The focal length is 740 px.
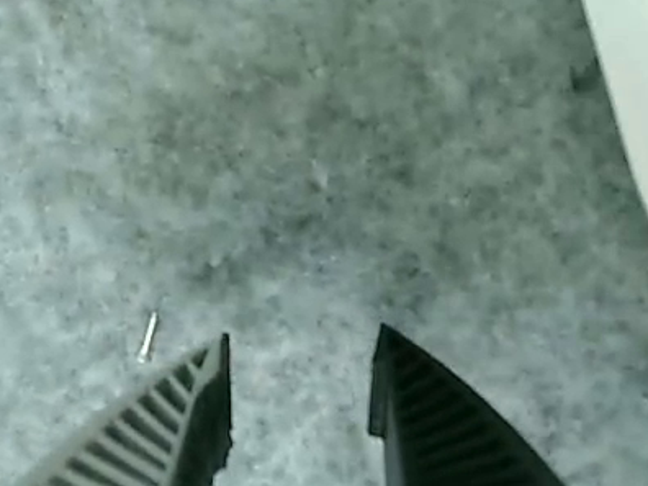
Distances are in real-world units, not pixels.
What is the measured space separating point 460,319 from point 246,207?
0.041 m

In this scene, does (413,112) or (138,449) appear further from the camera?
(413,112)

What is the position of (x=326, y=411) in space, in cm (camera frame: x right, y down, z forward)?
(0.0, 3.0, 13.3)

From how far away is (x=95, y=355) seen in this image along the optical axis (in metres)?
0.134

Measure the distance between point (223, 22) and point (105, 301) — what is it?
5.3 cm

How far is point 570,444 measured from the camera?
13.1cm

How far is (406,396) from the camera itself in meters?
0.104

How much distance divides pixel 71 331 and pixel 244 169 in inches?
1.75

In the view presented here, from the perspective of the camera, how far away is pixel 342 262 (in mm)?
126

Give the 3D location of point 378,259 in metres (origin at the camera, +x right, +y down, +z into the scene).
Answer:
(0.009, 0.003, 0.125)

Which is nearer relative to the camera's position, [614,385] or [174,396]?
[174,396]

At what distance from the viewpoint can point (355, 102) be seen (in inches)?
4.66

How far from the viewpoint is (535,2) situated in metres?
0.112

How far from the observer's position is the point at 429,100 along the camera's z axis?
11.7 cm

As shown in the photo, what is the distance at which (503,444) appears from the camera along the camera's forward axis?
0.094 m

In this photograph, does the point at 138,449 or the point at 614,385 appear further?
the point at 614,385

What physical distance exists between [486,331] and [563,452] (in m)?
0.027

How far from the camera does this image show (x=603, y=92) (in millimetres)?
115

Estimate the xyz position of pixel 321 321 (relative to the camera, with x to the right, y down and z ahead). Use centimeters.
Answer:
(0.0, 1.4, 12.9)

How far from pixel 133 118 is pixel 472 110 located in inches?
2.17

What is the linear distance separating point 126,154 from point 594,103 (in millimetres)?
76
